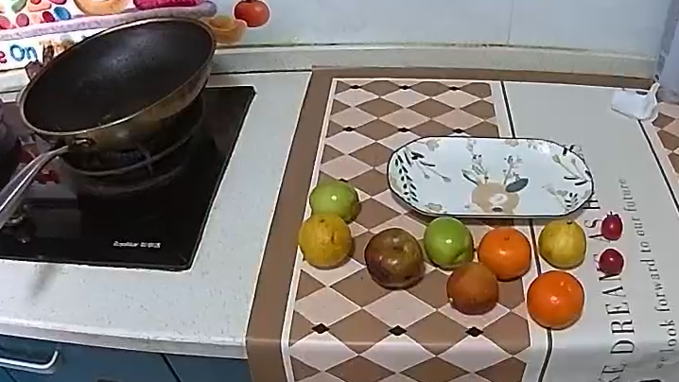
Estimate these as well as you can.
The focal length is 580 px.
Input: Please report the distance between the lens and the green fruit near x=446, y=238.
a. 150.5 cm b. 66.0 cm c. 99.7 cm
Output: b
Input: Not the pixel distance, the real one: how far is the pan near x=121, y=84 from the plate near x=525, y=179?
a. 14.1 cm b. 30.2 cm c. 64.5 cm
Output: c
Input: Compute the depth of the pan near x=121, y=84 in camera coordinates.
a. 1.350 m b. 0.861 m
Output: b
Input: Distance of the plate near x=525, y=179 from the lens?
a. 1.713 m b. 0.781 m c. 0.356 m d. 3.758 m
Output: b
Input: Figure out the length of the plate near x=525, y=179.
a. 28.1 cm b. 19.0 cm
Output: a
